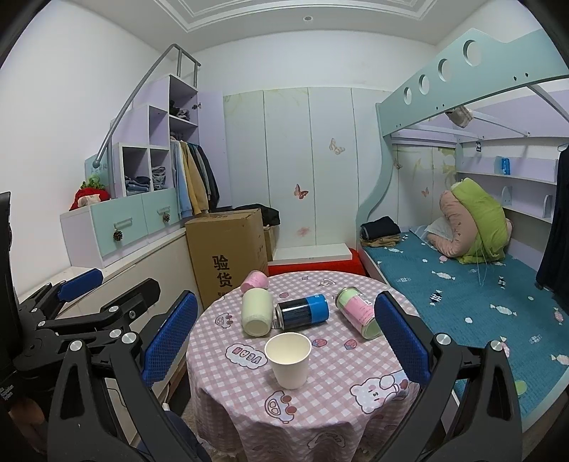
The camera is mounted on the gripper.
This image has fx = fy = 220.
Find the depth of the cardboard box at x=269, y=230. I'd estimate 175.6 centimetres.
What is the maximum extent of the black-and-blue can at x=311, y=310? 11.7 centimetres.
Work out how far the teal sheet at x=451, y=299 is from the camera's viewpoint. I'd estimate 83.1 centimetres.
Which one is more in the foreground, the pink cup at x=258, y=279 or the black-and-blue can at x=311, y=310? The black-and-blue can sits closer.
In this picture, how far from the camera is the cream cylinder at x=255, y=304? 47.2 centimetres or so.
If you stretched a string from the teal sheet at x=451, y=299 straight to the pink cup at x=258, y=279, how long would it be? Looks like 96.4 centimetres.
